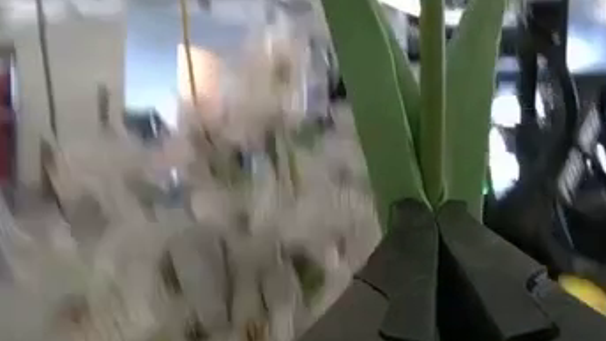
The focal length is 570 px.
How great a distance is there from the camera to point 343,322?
0.210 ft

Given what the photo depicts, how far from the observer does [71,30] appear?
4.173 metres

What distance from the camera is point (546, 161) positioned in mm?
430

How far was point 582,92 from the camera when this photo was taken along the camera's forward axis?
0.464 metres

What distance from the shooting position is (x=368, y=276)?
75 mm

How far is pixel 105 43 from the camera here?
419.3 cm

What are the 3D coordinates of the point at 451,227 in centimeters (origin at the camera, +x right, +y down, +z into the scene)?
(2.4, 0.9, 9.0)

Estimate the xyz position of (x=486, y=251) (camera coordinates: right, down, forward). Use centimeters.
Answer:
(2.6, 1.2, 8.0)

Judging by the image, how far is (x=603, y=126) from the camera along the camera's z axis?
468 mm

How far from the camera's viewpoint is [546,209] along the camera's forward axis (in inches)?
16.16

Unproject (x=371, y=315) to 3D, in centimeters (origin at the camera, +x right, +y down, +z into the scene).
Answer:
(0.8, 1.6, 6.4)

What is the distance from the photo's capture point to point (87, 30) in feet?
13.724
